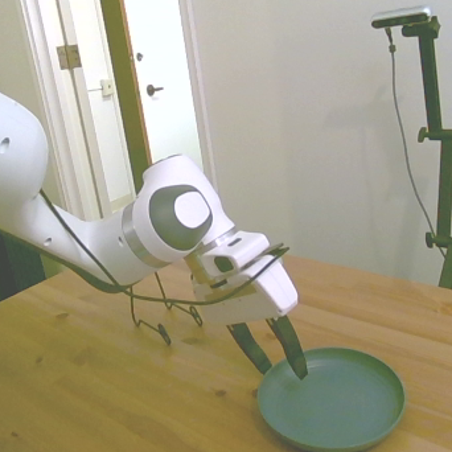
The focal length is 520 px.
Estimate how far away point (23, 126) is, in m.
0.49
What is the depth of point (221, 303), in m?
0.76
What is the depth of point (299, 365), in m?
0.69
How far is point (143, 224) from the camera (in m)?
0.62
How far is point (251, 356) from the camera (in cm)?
76.8
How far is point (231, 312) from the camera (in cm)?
74.4
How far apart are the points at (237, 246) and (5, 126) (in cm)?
32.9
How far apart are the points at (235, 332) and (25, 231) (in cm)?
34.8
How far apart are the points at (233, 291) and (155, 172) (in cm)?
19.8
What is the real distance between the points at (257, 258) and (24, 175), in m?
0.32
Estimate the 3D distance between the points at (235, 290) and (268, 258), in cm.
7.7
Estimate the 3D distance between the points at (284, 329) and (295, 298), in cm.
5.5
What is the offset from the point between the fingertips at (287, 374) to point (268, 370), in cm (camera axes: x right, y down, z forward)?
-2.4, 0.7, 3.2
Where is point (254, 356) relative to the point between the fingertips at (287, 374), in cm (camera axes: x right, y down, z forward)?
-4.6, -1.6, 2.8
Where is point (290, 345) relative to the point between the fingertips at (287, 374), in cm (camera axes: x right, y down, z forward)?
-0.1, -5.7, -4.7
